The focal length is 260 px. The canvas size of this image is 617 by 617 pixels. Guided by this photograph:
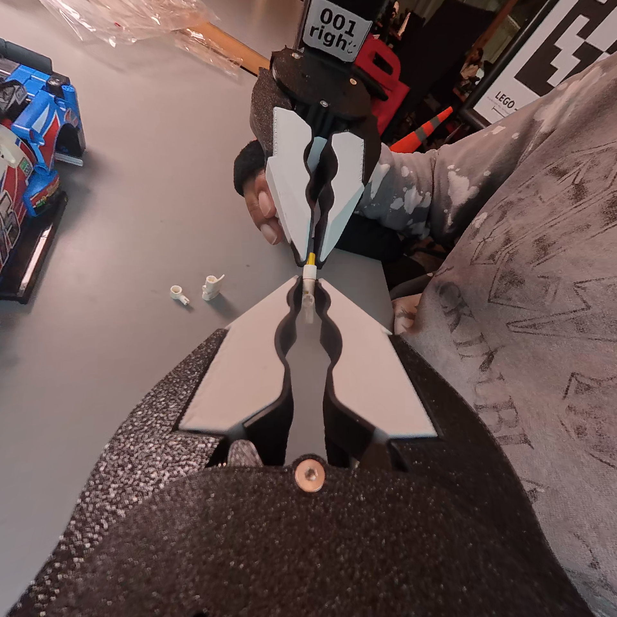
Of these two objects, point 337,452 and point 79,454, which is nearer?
point 79,454

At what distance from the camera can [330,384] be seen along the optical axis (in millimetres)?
76

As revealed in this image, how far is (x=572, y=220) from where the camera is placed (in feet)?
0.599

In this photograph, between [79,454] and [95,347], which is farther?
[95,347]

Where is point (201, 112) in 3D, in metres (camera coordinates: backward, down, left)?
(-0.354, -0.268, 0.147)

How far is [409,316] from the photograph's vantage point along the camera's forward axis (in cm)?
30.8

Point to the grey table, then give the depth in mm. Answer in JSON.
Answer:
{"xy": [133, 200], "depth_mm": 229}

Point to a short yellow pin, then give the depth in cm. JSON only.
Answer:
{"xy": [311, 257], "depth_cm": 14.4}

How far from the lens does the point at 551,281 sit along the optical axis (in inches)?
7.08

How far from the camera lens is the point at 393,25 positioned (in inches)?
146.45

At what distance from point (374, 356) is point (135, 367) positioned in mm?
153

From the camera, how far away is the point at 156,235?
0.722 ft

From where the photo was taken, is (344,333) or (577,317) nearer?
(344,333)

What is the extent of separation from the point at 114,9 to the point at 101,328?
416 mm

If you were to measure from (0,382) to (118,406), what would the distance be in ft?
0.178

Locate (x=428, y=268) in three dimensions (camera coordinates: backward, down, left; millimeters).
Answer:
(-1829, -280, -846)

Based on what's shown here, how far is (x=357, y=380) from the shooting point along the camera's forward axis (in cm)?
7.7

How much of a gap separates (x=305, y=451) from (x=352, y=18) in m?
0.281

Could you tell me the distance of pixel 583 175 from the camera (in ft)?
0.617
